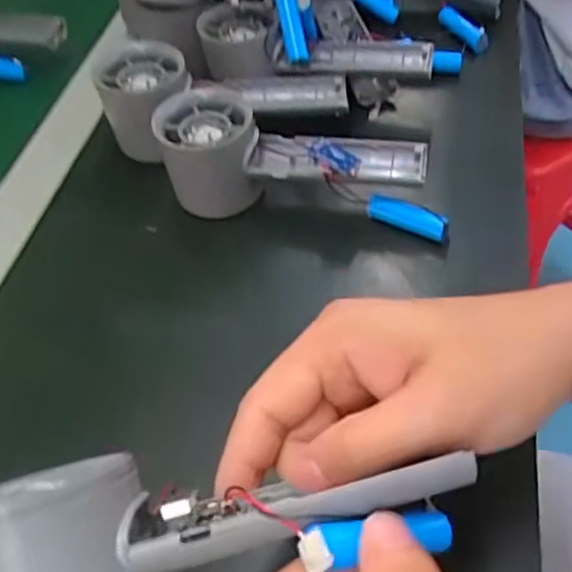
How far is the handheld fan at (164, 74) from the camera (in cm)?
42.7
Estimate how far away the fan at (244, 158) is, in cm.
39.7
